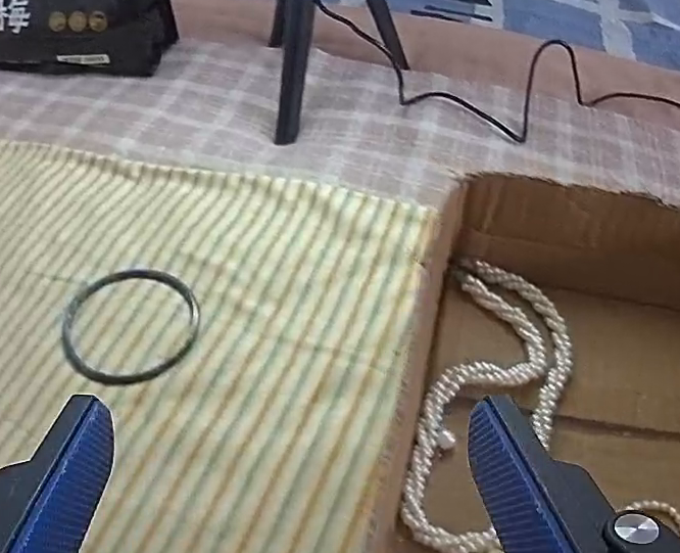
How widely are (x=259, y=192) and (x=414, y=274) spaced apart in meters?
0.105

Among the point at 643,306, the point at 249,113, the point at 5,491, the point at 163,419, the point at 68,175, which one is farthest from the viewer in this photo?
the point at 249,113

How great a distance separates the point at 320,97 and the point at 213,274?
18.3cm

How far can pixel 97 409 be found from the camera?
107 mm

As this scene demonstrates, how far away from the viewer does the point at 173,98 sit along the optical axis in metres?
0.439

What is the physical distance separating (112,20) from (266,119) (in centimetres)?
14.8

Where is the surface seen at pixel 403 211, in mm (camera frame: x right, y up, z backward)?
(37, 37, -357)

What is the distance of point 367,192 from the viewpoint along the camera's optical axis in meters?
0.376

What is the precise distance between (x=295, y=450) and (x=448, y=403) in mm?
70

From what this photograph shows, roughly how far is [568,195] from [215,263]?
0.601ft

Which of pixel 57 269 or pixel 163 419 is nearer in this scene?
pixel 163 419

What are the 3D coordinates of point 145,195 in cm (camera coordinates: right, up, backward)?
(-11.8, 4.9, -36.7)

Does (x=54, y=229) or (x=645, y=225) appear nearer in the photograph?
(x=645, y=225)

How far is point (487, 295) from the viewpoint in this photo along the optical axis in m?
0.300

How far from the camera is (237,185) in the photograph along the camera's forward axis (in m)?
0.368

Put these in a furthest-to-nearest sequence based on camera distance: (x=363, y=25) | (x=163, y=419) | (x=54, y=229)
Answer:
(x=363, y=25) > (x=54, y=229) > (x=163, y=419)

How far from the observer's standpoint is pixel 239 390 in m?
0.280

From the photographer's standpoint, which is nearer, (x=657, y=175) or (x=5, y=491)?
(x=5, y=491)

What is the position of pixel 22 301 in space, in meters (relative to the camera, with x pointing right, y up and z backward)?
(-0.171, -0.015, -0.309)

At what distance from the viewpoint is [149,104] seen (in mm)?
433

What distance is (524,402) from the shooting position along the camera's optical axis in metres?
0.270

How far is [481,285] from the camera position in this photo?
304mm

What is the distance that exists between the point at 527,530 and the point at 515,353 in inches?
8.19
